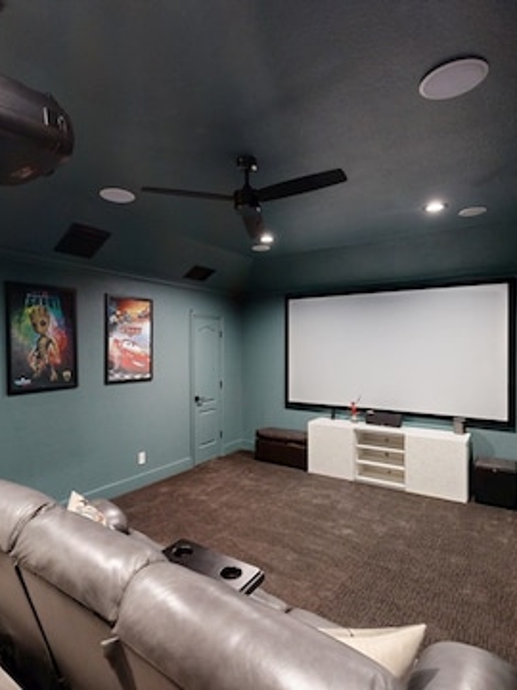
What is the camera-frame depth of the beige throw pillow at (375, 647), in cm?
104.0
